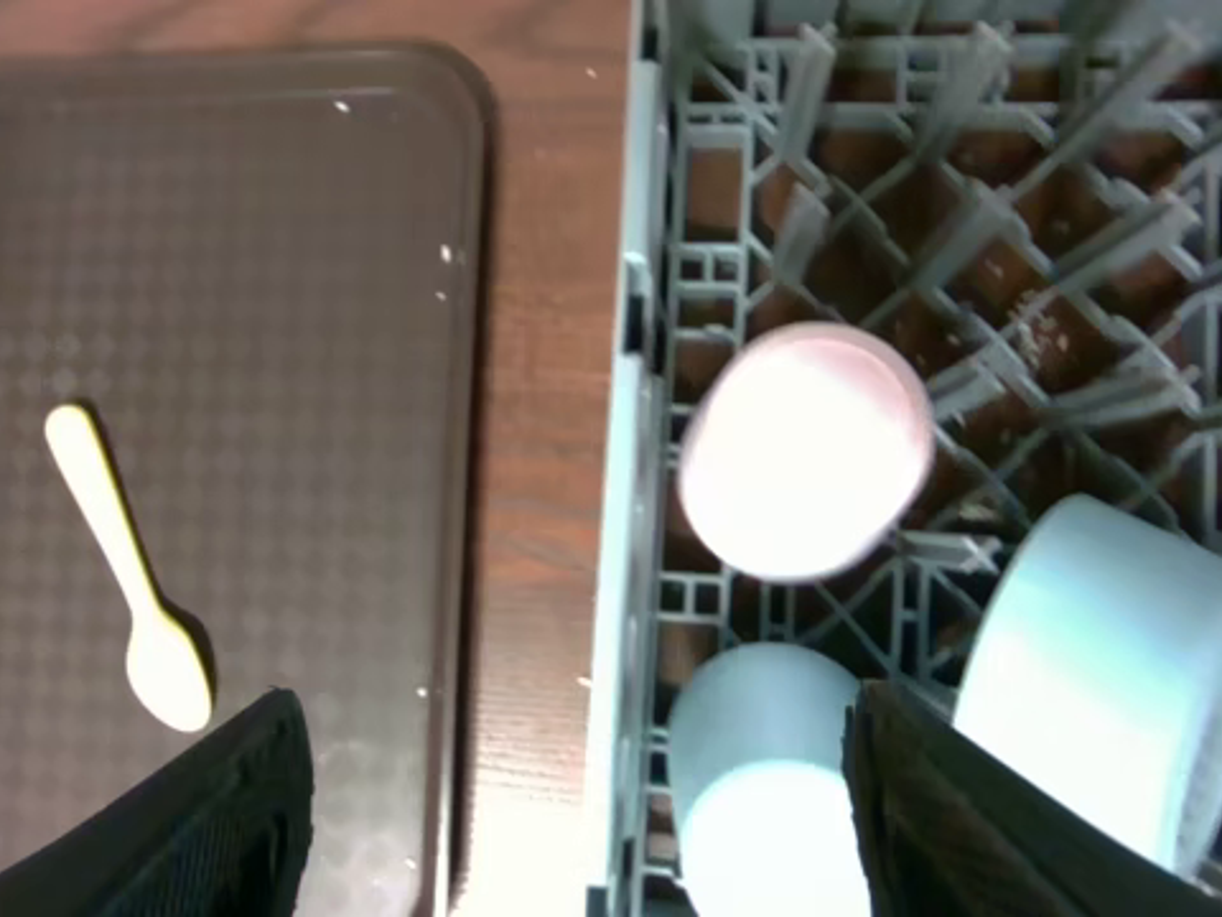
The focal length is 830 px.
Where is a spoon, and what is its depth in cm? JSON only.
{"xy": [166, 663], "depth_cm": 36.9}
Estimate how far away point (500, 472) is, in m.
0.36
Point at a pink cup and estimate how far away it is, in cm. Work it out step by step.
Location: (805, 462)
Endpoints: (721, 556), (888, 347)
Apparent size = √((888 − 721)² + (556 − 347)²) = 268 px
Actual size ≈ 7.1 cm
Depth = focal length × actual size ÷ apparent size = 830 × 7.1 ÷ 268 = 22.0 cm
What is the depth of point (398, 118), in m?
0.38
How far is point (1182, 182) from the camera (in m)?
0.31
